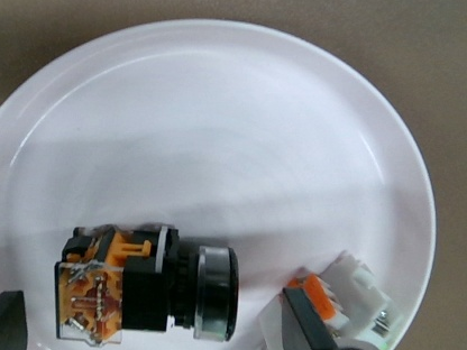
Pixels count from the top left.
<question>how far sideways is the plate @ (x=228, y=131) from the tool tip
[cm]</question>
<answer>right: 2.9</answer>
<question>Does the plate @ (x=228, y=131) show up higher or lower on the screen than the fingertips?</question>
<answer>higher</answer>
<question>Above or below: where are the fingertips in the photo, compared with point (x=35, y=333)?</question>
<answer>above</answer>
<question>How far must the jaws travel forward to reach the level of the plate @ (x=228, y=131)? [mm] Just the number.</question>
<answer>12</answer>
